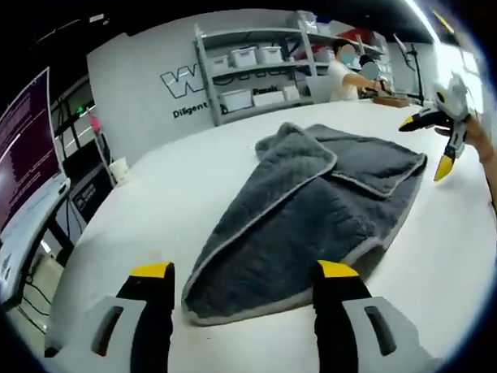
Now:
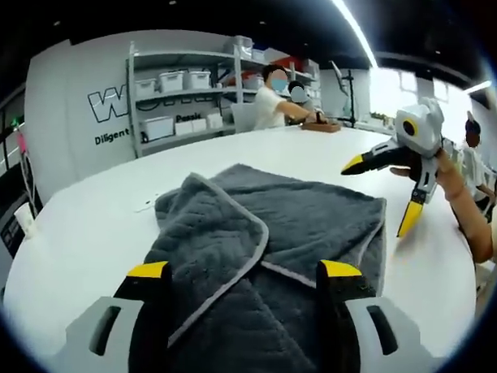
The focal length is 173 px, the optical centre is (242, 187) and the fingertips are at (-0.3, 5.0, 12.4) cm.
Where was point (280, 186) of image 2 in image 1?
[349, 138]
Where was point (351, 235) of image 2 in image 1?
[392, 167]
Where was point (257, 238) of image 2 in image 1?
[329, 160]
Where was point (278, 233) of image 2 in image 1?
[343, 161]
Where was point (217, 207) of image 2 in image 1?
[303, 141]
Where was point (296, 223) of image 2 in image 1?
[356, 157]
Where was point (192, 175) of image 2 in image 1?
[286, 123]
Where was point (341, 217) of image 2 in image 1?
[389, 159]
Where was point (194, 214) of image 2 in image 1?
[289, 145]
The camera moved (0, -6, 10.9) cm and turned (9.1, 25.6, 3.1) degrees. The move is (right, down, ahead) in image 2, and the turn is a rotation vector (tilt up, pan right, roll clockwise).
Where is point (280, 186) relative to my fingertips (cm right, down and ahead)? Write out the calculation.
Same point in image 1: (349, 138)
Lens distortion: too large to triangulate
Estimated depth ≈ 30.9 cm
Right of the camera ≈ 6.9 cm
Down from the camera ≈ -0.3 cm
Offset = (right, down, depth) - fingertips = (6.9, -0.3, 30.9) - (-0.3, 5.0, 12.4) = (7.2, -5.3, 18.5) cm
Between the fingers? no
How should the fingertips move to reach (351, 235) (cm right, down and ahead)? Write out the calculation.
Same point in image 1: (392, 167)
Lens distortion: too large to triangulate
Estimated depth ≈ 16.6 cm
Right of the camera ≈ 12.6 cm
Down from the camera ≈ 5.5 cm
Offset = (right, down, depth) - fingertips = (12.6, 5.5, 16.6) - (-0.3, 5.0, 12.4) = (12.9, 0.5, 4.2) cm
Between the fingers? no
